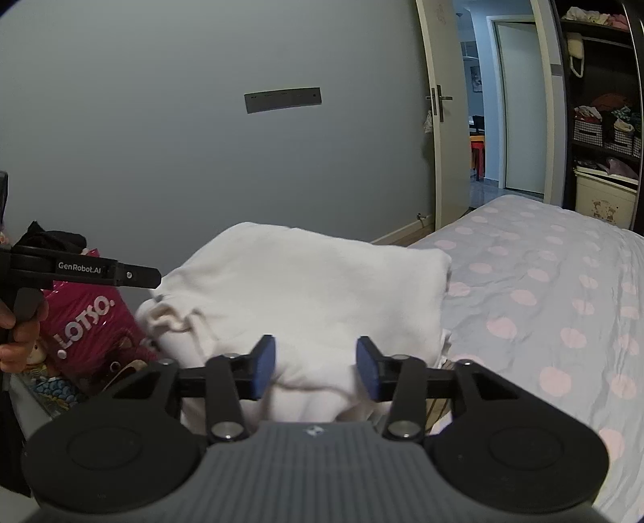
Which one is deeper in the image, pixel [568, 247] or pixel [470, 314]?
pixel [568, 247]

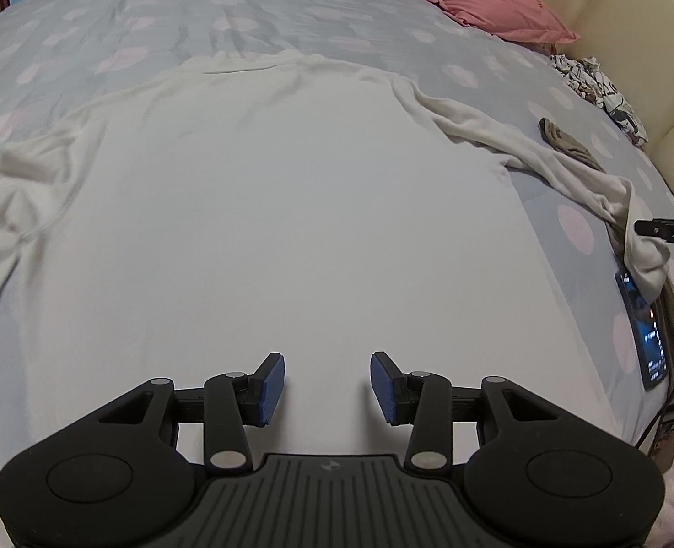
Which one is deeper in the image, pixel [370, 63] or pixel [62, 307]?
pixel [370, 63]

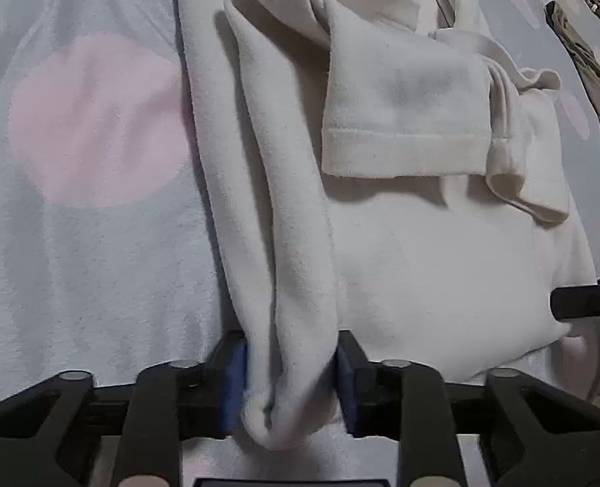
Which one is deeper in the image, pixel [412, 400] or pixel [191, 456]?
pixel [191, 456]

